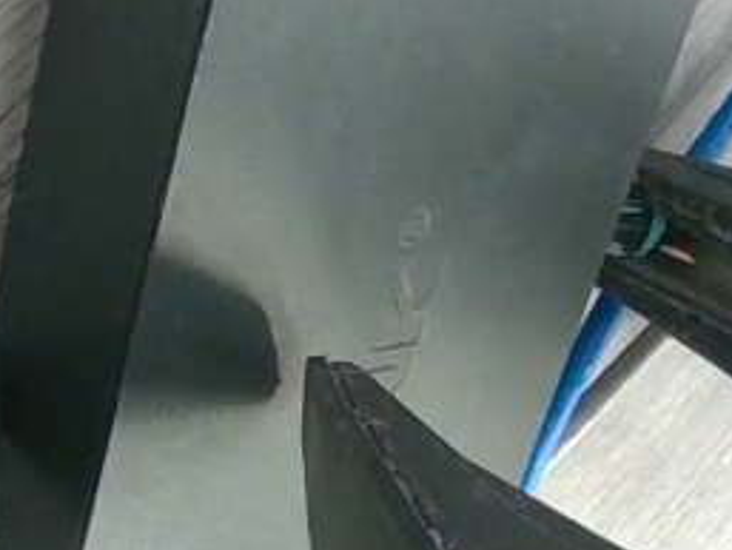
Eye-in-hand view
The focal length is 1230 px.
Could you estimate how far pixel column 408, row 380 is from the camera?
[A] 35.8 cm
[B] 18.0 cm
B
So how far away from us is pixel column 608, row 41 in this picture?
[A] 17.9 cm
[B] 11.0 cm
A
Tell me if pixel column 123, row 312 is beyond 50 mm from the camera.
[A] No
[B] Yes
B
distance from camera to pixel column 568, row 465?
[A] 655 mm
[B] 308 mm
B
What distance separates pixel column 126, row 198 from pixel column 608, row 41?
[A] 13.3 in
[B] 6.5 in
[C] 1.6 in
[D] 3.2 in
D
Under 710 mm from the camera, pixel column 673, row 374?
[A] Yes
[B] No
A
